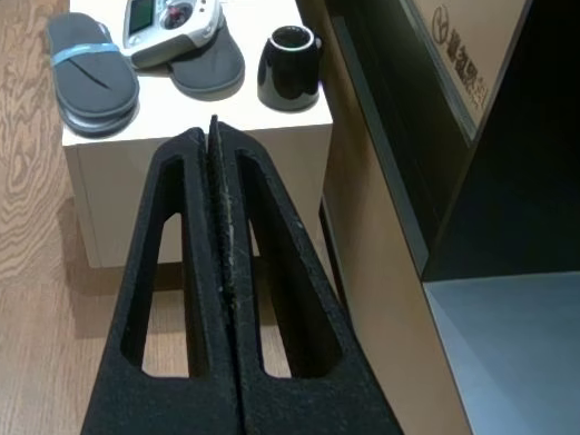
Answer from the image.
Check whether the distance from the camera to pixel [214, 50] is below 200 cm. yep
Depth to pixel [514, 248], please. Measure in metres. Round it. Pixel [514, 248] sits about 0.92 m away.
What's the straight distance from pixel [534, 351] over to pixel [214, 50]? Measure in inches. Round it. 23 in or so.
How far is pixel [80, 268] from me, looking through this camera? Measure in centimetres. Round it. The camera is 130 cm from pixel [80, 268].
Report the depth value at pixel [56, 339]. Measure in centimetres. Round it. Maybe 120 cm.
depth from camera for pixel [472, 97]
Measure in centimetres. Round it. Pixel [472, 97] sits about 79 cm away.
